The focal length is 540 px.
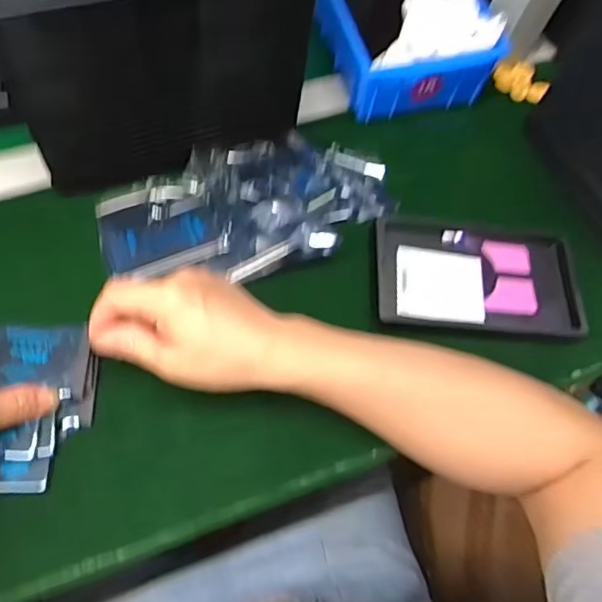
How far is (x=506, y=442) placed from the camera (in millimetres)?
354

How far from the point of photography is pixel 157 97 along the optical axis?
37.2cm

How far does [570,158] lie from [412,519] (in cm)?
46.0

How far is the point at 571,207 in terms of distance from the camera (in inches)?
19.60

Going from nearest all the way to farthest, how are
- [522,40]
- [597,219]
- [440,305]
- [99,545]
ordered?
[99,545] < [440,305] < [597,219] < [522,40]

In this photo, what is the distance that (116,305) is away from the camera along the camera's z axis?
32.4 centimetres

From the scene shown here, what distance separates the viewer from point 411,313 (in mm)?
421

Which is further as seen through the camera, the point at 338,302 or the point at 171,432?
the point at 338,302

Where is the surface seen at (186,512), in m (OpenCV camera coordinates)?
(-0.077, 0.140, 0.358)

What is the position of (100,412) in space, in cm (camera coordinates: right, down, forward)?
(-14.2, 7.7, 37.0)

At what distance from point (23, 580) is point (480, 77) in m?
0.534

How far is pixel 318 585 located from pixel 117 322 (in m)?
0.357

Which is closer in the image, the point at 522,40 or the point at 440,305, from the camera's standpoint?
the point at 440,305

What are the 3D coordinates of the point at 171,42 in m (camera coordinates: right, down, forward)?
(-0.087, -0.172, 0.347)

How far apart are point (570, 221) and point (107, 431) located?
43.0 centimetres

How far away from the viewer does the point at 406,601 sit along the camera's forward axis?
1.804ft

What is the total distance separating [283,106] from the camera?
483 millimetres

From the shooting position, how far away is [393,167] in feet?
1.812

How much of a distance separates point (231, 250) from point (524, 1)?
1.142ft

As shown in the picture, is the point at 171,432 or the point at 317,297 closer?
the point at 171,432

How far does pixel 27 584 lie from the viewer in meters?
0.330

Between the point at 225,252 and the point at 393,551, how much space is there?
384 millimetres

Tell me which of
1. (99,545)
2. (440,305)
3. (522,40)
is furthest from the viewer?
(522,40)
